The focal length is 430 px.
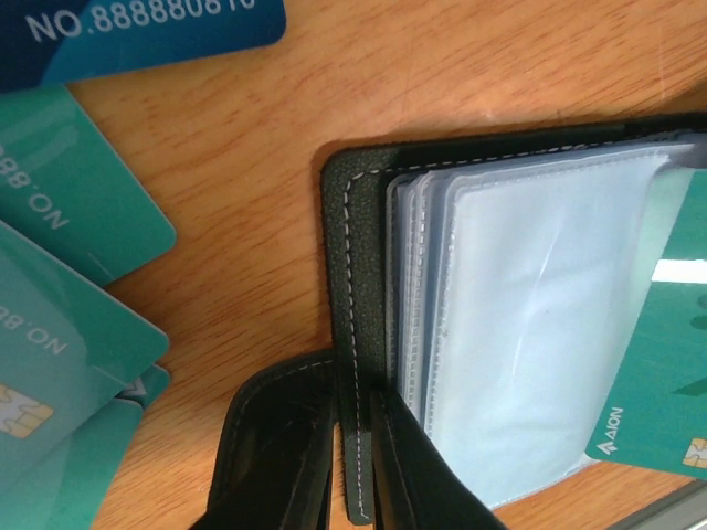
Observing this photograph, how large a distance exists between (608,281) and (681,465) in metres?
0.067

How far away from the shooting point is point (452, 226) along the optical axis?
0.224 feet

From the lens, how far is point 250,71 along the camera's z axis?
0.062 meters

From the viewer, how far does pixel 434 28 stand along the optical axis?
0.066 meters

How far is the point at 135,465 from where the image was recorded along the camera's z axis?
9.1 centimetres

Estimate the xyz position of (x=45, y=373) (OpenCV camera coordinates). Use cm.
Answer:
(-5.0, 1.8, 7.0)

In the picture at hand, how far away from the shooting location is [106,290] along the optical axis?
71mm

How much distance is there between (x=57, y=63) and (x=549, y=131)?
77 mm

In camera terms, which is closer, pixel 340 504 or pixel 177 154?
pixel 177 154

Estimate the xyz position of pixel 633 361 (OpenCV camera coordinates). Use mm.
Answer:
(67, 23, 101)

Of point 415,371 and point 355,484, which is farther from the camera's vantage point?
point 355,484

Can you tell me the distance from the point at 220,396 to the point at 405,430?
0.039m

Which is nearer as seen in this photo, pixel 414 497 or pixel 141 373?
pixel 414 497

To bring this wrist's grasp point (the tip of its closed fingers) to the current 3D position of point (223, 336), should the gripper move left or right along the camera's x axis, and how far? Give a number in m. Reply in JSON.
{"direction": "left", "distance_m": 0.025}

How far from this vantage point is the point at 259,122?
6.6 cm

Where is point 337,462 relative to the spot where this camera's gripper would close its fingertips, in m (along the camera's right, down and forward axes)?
(-0.004, 0.015, 0.010)

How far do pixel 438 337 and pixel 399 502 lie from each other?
0.029 m

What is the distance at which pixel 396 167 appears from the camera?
0.072 m

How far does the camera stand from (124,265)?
6.9cm

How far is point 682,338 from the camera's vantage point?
0.314 ft

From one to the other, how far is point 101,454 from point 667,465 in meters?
0.138

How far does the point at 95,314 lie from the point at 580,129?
0.090 m

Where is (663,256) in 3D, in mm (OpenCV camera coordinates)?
(63, -1, 86)

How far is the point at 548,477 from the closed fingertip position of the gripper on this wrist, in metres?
0.062

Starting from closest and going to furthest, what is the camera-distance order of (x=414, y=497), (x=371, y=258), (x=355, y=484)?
1. (x=414, y=497)
2. (x=371, y=258)
3. (x=355, y=484)

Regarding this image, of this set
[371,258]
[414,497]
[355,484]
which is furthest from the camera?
[355,484]

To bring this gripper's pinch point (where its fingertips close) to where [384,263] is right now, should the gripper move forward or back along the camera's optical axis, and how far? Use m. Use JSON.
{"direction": "back", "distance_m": 0.017}
